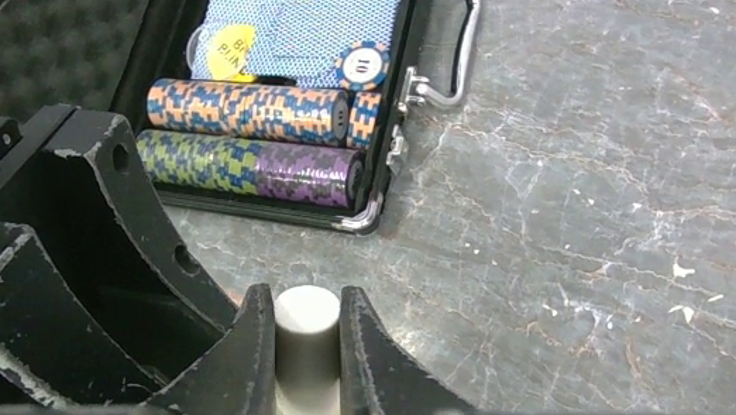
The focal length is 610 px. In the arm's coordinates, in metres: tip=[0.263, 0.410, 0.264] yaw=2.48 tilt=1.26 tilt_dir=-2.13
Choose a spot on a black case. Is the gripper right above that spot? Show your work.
Black case: at (79, 44)
Where the gripper would land: (313, 299)
Offset right in the image ≈ -0.246 m
Offset up in the image ≈ 0.259 m
Image right, in the arm's axes = (cos(yaw), sin(yaw)) = (cos(2.48), sin(2.48)) = (-0.789, 0.614)
Image up, in the arm's axes = (-sin(yaw), cos(yaw)) = (-0.614, -0.789)
Move = offset right · image right + offset up · image up = -0.246 · (-0.789, 0.614) + 0.259 · (-0.614, -0.789) = (0.035, -0.355) m
Goal = tip + move = (0.263, 0.410) + (0.035, -0.355) = (0.298, 0.055) m
Distance to move = √(0.035² + (-0.355)²) = 0.357 m
Lined up (within 0.02 m)? 0.357 ≥ 0.02, so no
